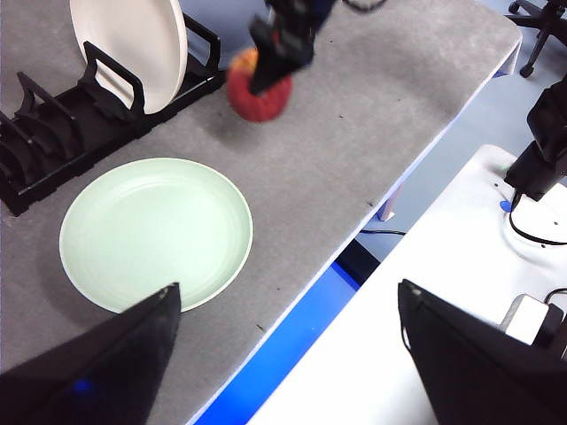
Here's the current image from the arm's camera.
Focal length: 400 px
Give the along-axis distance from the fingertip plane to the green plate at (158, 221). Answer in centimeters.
I'd say 32.1 centimeters.
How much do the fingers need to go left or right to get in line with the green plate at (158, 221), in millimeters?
154 millimeters to the left or so.
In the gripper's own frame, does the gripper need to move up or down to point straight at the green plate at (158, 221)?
You'd move down.
